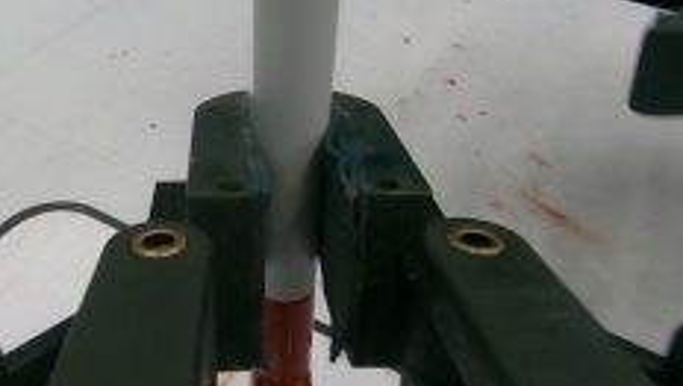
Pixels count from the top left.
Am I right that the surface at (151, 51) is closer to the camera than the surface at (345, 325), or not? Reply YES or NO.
NO.
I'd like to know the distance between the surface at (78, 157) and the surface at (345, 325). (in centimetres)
16.9 centimetres.
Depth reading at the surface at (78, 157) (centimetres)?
22.0 centimetres.
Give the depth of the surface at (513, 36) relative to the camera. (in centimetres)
34.9 centimetres.
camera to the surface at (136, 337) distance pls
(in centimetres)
5.8 centimetres.
